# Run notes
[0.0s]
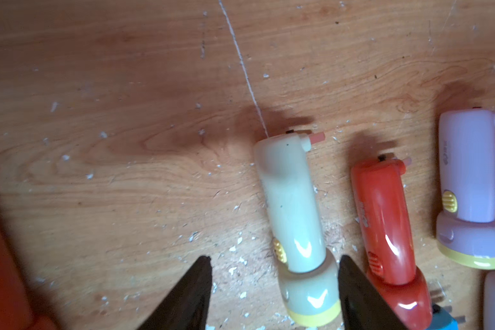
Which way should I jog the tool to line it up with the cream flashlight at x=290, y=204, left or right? right
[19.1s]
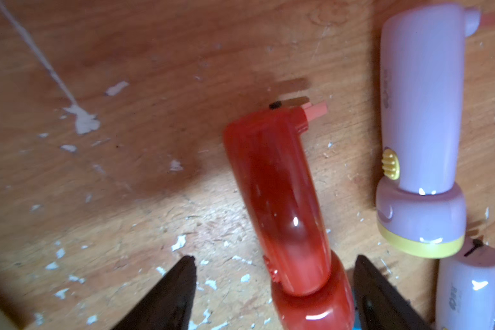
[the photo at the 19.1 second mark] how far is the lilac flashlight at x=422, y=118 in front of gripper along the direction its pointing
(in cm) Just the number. 4.4
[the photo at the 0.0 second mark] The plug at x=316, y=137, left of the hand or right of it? right
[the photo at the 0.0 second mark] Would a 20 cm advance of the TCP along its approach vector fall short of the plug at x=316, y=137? no
